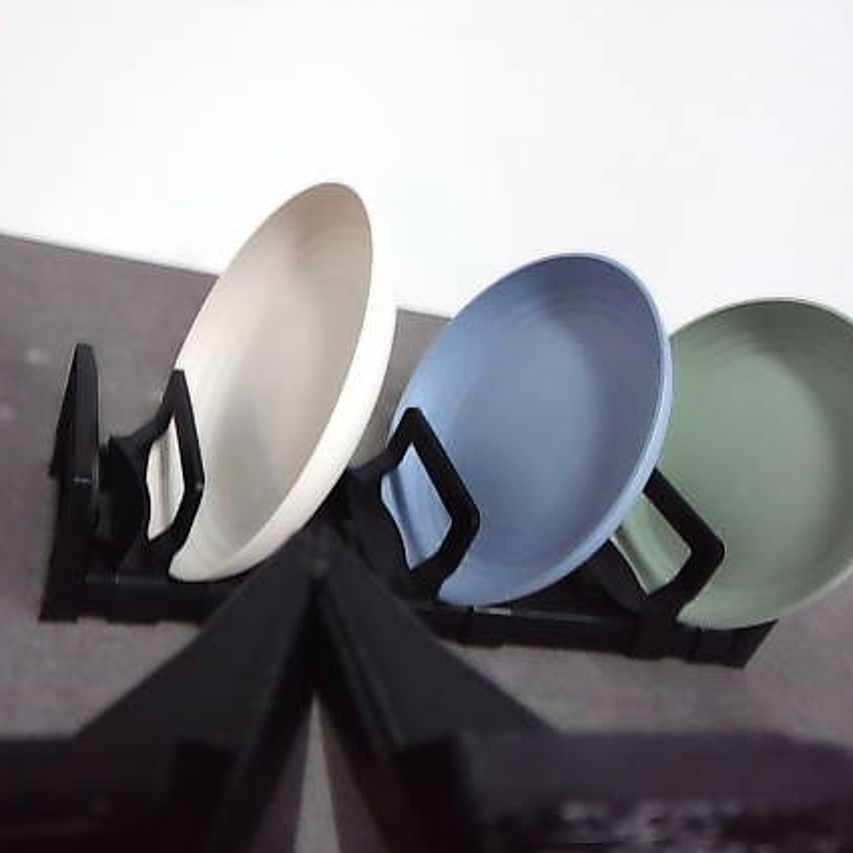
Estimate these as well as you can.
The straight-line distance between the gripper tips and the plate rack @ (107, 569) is 11.8 inches.
